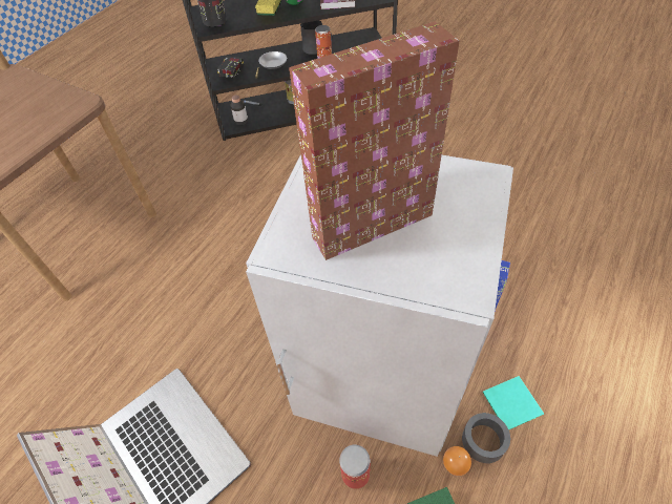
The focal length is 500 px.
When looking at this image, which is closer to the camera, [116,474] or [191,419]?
[116,474]

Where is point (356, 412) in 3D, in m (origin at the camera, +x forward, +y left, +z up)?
(1.118, -0.046, -0.358)

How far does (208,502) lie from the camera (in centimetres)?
114.8

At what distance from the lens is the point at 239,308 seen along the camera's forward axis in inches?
58.10

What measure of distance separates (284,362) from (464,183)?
0.50 m

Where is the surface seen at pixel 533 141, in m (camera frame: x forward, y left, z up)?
(1.857, -0.734, 0.411)

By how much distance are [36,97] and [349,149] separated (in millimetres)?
1175

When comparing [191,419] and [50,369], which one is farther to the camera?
[50,369]

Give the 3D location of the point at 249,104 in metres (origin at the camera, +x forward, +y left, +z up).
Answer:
(2.052, 0.355, 0.605)

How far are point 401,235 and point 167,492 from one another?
0.85 m

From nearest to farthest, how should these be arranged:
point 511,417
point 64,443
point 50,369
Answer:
1. point 64,443
2. point 511,417
3. point 50,369

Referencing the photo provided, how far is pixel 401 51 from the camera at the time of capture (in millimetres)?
571

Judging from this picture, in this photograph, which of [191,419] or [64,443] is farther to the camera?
[191,419]

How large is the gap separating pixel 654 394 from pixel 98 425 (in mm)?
1404

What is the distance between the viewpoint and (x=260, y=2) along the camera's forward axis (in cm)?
167.5

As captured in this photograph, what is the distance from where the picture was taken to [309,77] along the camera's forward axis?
55.0 cm

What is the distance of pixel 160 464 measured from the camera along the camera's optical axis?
120.3cm

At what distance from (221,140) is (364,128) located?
1447mm

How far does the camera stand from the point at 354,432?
4.048 ft

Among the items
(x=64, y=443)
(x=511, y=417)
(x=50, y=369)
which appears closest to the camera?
(x=64, y=443)

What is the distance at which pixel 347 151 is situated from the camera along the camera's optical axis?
2.059 feet

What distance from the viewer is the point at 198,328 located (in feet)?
4.73

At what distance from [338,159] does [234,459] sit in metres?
0.88
